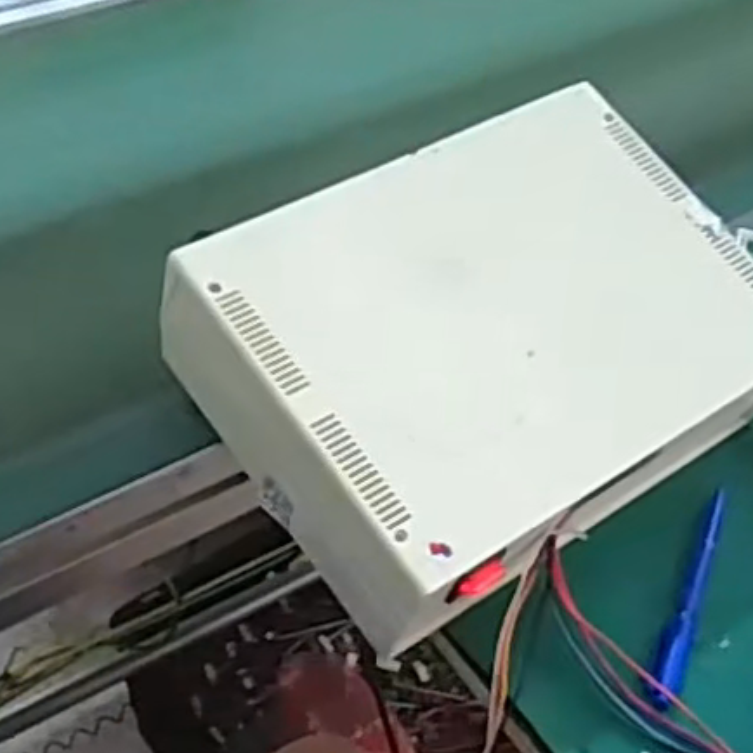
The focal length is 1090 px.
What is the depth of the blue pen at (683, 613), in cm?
51.0
